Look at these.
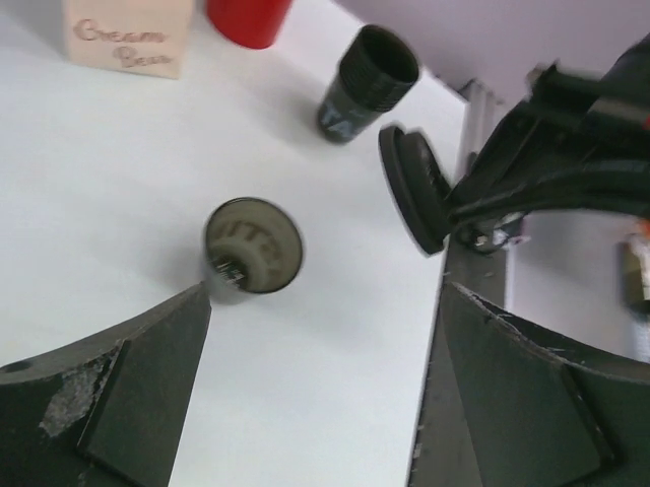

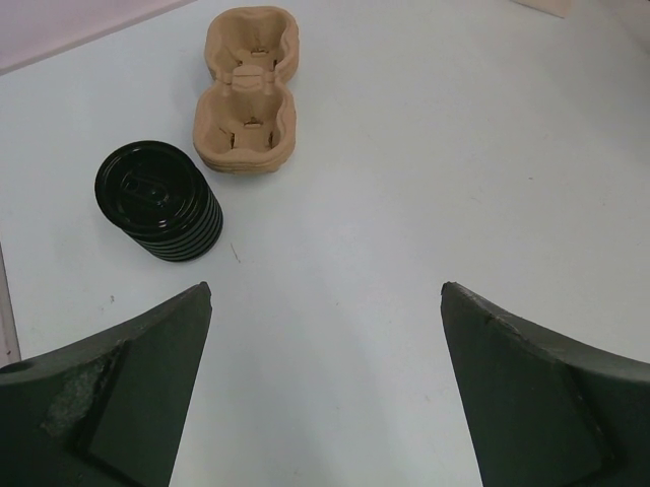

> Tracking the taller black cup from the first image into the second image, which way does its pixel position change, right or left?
Left.
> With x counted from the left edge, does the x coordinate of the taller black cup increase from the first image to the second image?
No.
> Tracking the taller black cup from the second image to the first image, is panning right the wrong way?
No.
